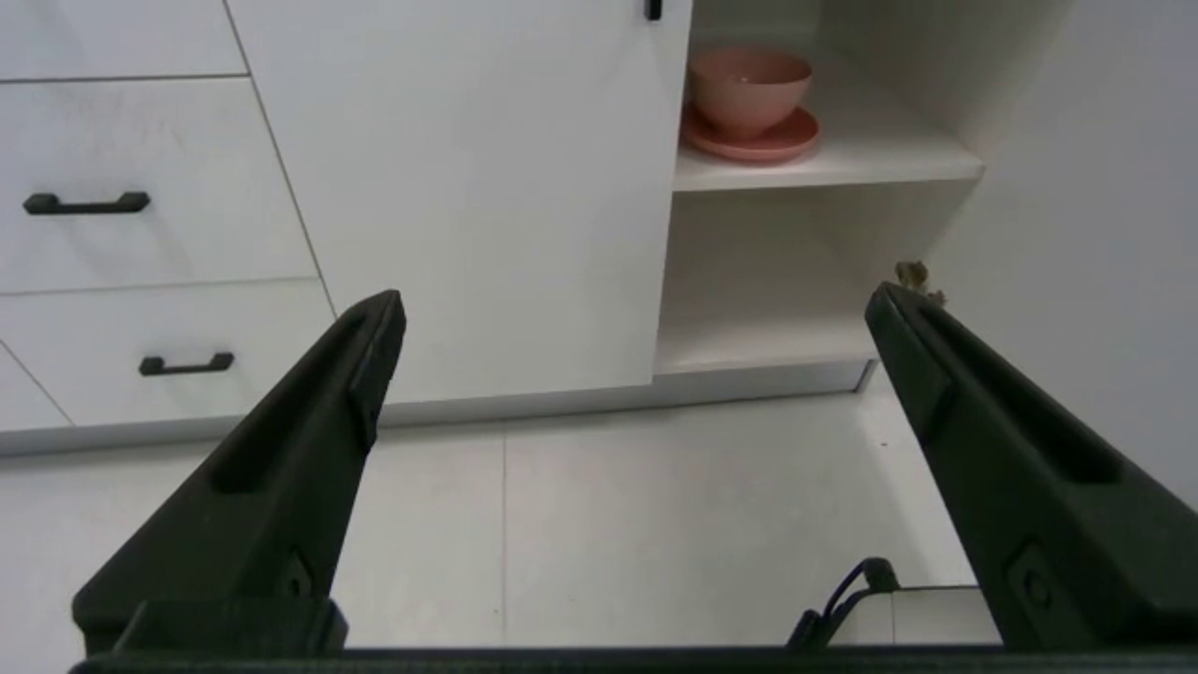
Laying a cloth over one half of the frame, left or right, which half leaves the drawer handle covered?
(1) left
(2) right
(1)
Want the drawer handle closer to the image centre? Push it from which side, left or right?
(1) left
(2) right
(1)
